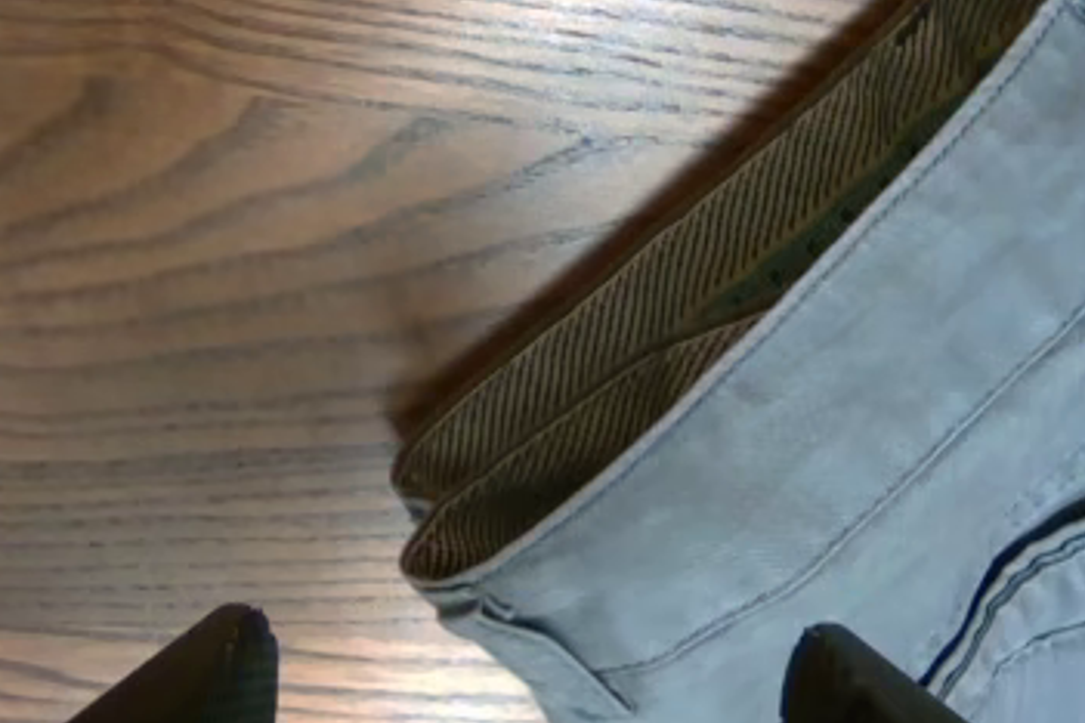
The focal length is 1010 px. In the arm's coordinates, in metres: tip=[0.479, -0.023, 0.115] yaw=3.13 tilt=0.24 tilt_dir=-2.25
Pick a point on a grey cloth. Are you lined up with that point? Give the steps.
Grey cloth: pixel (1033, 397)
Where the gripper would land: (447, 317)
Gap right in the picture ≈ 0.119 m
Gap up in the picture ≈ -0.015 m
Picture right, in the arm's axes = (cos(yaw), sin(yaw)) = (cos(3.13), sin(3.13)) = (-1.000, 0.012)
Picture up, in the arm's axes = (-sin(yaw), cos(yaw)) = (-0.012, -1.000)
Move = gap right · picture right + gap up · picture up = 0.119 · (-1.000, 0.012) + (-0.015) · (-0.012, -1.000) = (-0.119, 0.016) m
Target = tip + move = (0.479, -0.023) + (-0.119, 0.016) = (0.360, -0.007) m
Distance to move = √((-0.119)² + 0.016²) = 0.120 m
Lined up (within 0.02 m)? 0.120 ≥ 0.02, so no
